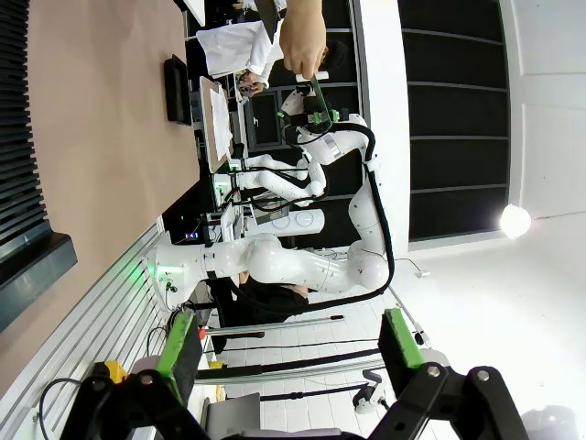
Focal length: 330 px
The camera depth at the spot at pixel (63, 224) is 32 centimetres.
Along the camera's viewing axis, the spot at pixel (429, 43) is 429 centimetres out.
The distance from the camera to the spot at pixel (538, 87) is 384 centimetres.
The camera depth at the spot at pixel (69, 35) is 31 centimetres.
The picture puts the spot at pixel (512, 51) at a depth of 423 centimetres.
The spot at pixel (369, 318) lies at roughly 390 centimetres from the camera.
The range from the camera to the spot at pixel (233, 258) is 98 centimetres.
